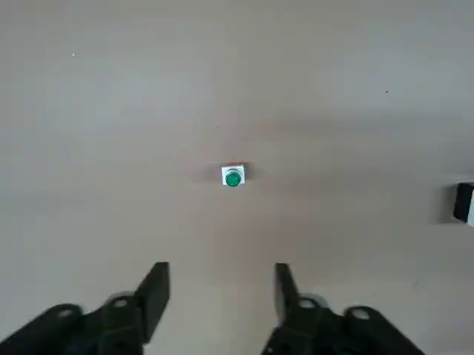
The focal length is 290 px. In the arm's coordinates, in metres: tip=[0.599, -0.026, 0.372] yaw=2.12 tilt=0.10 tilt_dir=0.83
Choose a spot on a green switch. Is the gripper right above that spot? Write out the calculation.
Green switch: pixel (232, 177)
Spot straight below the gripper: (231, 170)
Gap right in the image ≈ 0.002 m
Gap up in the image ≈ -0.010 m
Image right, in the arm's axes = (cos(yaw), sin(yaw)) = (cos(2.12), sin(2.12)) = (-0.522, 0.853)
Image up, in the arm's axes = (-sin(yaw), cos(yaw)) = (-0.853, -0.522)
Move = gap right · image right + gap up · image up = 0.002 · (-0.522, 0.853) + (-0.010) · (-0.853, -0.522) = (0.007, 0.007) m
Goal = tip + move = (0.599, -0.026) + (0.007, 0.007) = (0.606, -0.019) m
Length of the move = √(0.007² + 0.007²) = 0.010 m
Lined up (within 0.02 m)? 0.010 < 0.02, so yes
